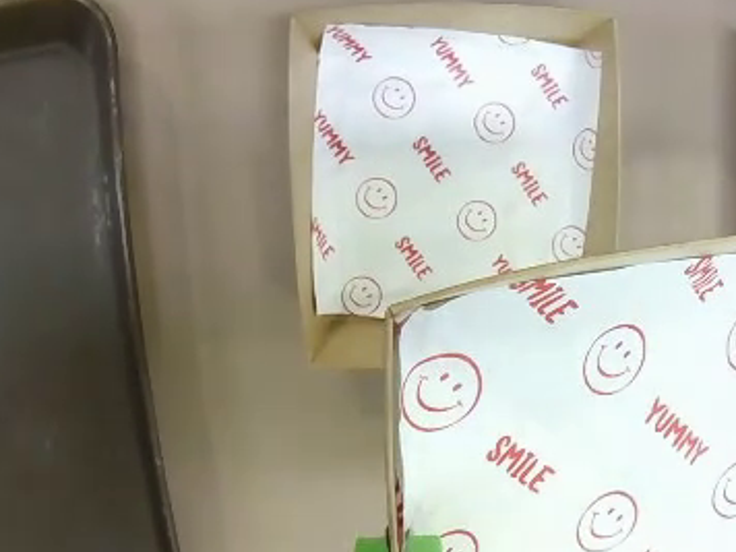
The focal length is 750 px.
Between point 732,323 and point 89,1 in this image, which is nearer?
point 732,323

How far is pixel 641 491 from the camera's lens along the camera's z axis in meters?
0.164

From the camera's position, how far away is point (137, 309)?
0.327 m

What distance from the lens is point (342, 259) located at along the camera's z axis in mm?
331

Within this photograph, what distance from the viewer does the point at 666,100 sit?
0.323 metres

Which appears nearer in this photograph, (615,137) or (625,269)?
(625,269)

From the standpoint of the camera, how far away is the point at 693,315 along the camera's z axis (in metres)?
0.157

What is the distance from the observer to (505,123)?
32.1 centimetres

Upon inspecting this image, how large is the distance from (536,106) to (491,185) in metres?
0.040

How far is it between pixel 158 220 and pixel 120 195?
0.021 meters

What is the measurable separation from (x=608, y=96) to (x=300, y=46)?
0.134 metres

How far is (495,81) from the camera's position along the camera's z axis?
317 millimetres

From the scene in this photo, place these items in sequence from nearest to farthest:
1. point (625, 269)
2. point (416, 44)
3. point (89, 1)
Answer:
point (625, 269)
point (89, 1)
point (416, 44)

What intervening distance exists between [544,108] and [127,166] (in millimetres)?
185

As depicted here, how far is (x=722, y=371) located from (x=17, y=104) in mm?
300

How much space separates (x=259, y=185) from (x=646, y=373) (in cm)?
20.9

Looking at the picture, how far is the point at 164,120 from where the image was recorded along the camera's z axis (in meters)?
0.317

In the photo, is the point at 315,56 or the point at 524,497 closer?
the point at 524,497

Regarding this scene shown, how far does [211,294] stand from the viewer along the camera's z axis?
33.2cm

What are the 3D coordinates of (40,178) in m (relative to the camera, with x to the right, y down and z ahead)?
(-0.147, -0.046, 0.315)

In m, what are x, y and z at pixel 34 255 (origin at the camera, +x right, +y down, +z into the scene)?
(-0.153, -0.012, 0.321)

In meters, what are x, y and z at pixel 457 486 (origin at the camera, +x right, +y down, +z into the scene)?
(0.018, 0.043, 0.148)

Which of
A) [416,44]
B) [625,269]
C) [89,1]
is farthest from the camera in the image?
[416,44]
